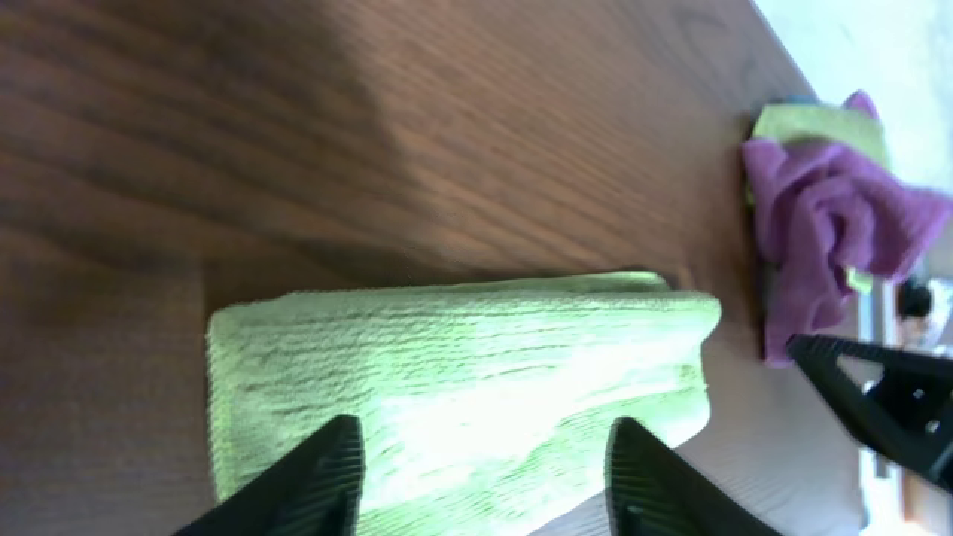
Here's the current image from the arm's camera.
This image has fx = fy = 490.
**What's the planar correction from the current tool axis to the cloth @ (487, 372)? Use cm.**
Go 0.3 cm right and 5.0 cm down.

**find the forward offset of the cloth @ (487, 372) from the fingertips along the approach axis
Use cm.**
Looks like 8.4 cm.

